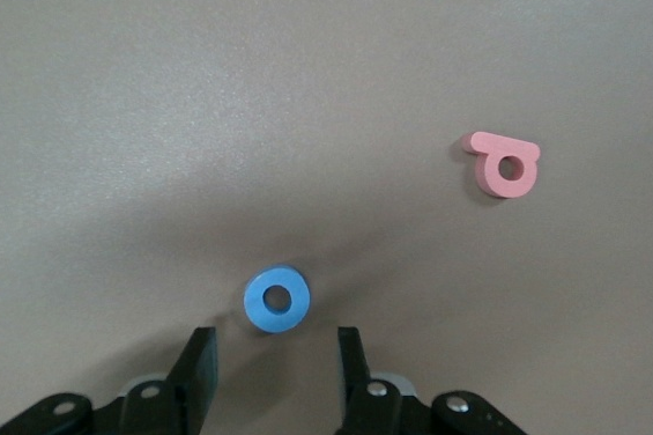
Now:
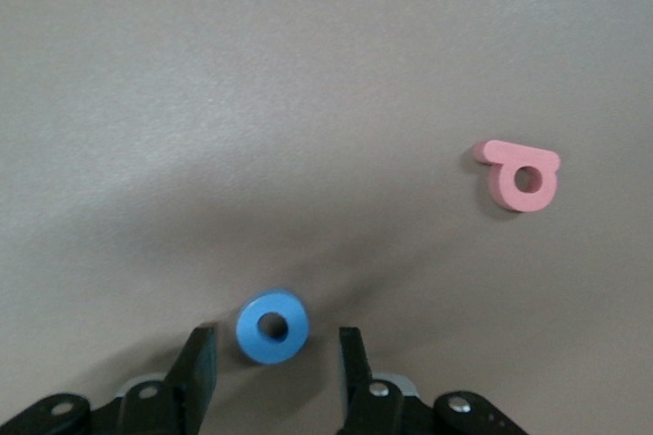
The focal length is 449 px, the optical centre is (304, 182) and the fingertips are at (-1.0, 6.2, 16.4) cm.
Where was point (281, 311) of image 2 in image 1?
[284, 284]
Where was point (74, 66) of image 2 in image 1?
[98, 57]
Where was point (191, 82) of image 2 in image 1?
[205, 74]
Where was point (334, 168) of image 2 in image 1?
[334, 155]
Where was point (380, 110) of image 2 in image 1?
[377, 103]
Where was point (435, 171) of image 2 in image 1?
[426, 160]
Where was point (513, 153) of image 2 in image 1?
[498, 144]
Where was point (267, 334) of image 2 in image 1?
[272, 305]
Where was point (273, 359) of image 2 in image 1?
[278, 328]
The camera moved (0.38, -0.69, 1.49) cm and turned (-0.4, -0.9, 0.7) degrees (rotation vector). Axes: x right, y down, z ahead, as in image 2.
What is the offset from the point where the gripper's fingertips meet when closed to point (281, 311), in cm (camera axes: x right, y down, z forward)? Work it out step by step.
Same point in image 1: (284, 284)
Lens distortion: small
With the camera's turn undone = (284, 284) rotated by (0.4, 0.9, -0.7) degrees = (292, 281)
Disparity in y = 281 - 311 = -30 px
Pixels from centre = 281 - 182 = 99 px
Depth = (focal length * move down - pixels from centre * move ahead) / disparity = (449 * (-0.69) - 99 * 1.49) / (-30) = (-309.81 - 147.51) / (-30) = -457.32 / (-30) = 15.2 cm
Right of the camera = (x - centre x) * depth / focal length = (281 - 304) * 15.2 / 449 = -0.8 cm
Down from the camera = (y - centre y) * depth / focal length = (311 - 182) * 15.2 / 449 = 4.4 cm
Offset = (right, down, depth) - fingertips = (-0.8, 4.4, 15.2) - (-1.0, 6.2, 16.4) = (0.2, -1.8, -1.2) cm
Is that point where the fingertips would close? no
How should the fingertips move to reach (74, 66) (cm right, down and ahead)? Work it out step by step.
Same point in image 1: (98, 57)
Lens distortion: small
With the camera's turn undone = (98, 57) rotated by (0.4, 0.9, -0.7) degrees = (105, 57)
Disparity in x = 105 - 74 = 31 px
Pixels from centre = 105 - 304 = -199 px
Depth = (focal length * move right - pixels from centre * move ahead) / disparity = (449 * 0.38 - (-199) * 1.49) / 31 = (170.62 - (-296.51)) / 31 = 467.13 / 31 = 15.1 cm
Right of the camera = (x - centre x) * depth / focal length = (74 - 304) * 15.1 / 449 = -7.7 cm
Down from the camera = (y - centre y) * depth / focal length = (66 - 182) * 15.1 / 449 = -3.9 cm
Offset = (right, down, depth) - fingertips = (-7.7, -3.9, 15.1) - (-1.0, 6.2, 16.4) = (-6.7, -10.1, -1.3) cm
Is that point where the fingertips would close? no
